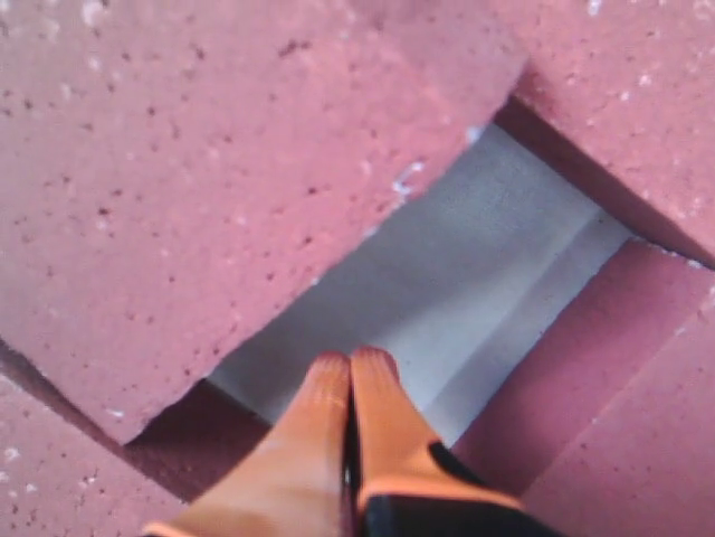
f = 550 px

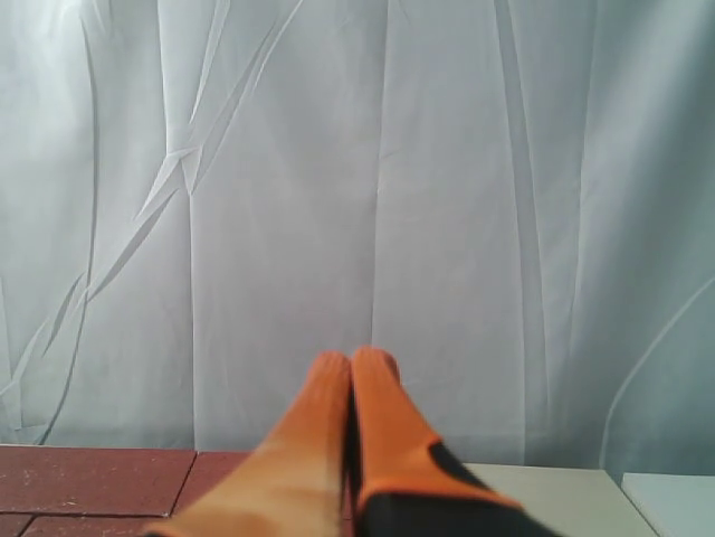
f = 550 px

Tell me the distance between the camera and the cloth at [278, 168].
720 mm
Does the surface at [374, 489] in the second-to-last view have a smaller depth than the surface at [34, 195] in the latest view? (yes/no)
Yes
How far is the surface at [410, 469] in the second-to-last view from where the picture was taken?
73 mm
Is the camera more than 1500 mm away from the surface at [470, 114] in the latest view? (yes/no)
No
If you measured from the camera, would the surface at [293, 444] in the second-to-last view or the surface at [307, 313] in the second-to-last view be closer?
The surface at [293, 444] in the second-to-last view
